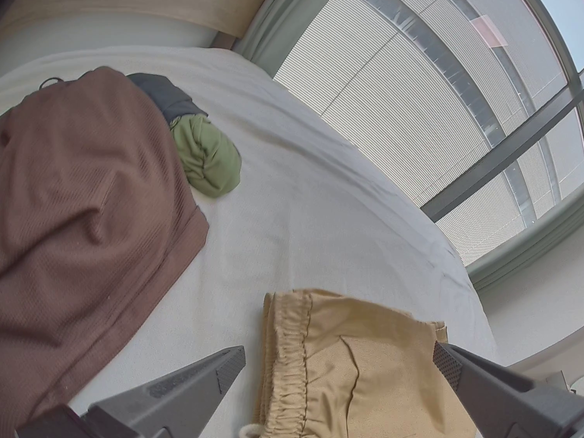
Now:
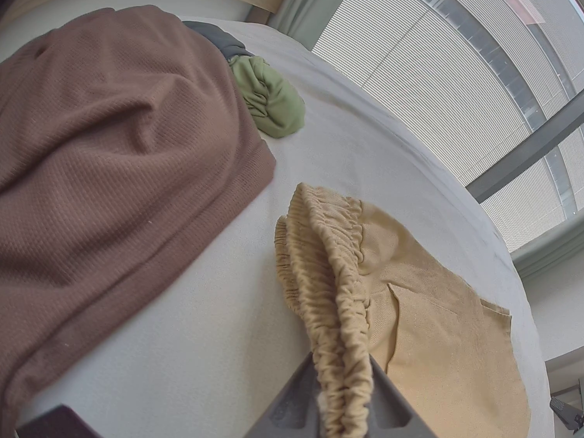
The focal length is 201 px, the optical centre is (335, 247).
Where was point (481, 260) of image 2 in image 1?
[424, 285]
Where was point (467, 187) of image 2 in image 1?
[424, 206]
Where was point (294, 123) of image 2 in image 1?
[228, 183]
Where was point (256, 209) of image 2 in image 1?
[189, 275]
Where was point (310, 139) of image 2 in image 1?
[246, 193]
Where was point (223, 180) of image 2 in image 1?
[160, 258]
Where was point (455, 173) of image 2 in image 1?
[413, 194]
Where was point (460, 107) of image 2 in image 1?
[416, 132]
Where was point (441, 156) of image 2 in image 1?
[398, 179]
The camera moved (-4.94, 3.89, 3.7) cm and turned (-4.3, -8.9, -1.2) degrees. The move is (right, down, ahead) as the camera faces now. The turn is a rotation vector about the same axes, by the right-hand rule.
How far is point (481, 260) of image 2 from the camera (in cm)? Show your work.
Same point in image 1: (424, 285)
Lens distortion: too large to triangulate
Depth by eye ≈ 43.7 cm
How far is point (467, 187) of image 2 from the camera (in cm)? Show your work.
Same point in image 1: (424, 206)
Lens distortion: too large to triangulate
Depth by eye ≈ 124.3 cm
